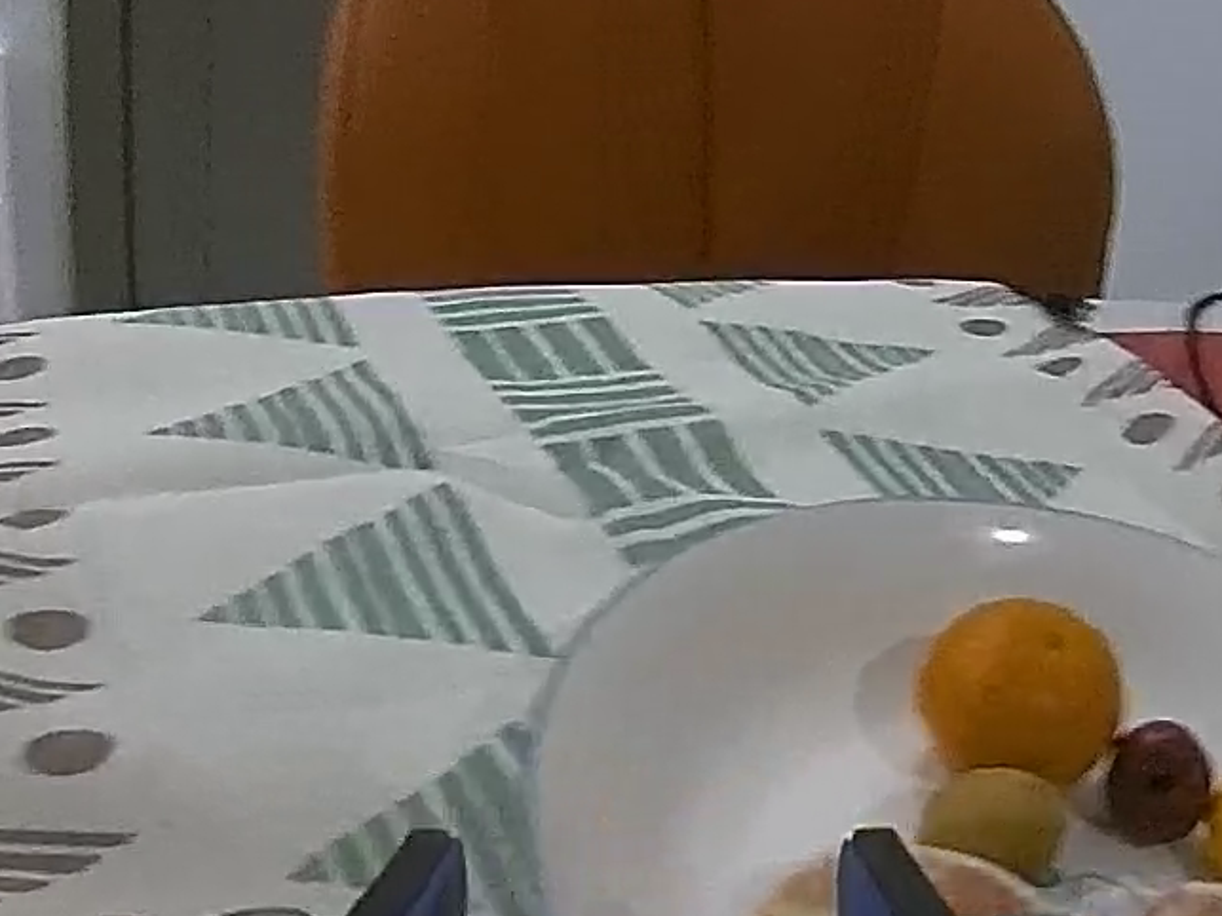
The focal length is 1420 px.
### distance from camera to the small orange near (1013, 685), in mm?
Looks like 272 millimetres.

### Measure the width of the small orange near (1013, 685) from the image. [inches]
Probably around 1.7 inches.

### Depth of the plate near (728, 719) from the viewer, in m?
It's 0.283 metres away.

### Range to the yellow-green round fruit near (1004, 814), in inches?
Around 10.1 inches.

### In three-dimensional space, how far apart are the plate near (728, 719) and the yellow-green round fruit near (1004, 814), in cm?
Somewhere around 5.9 centimetres.

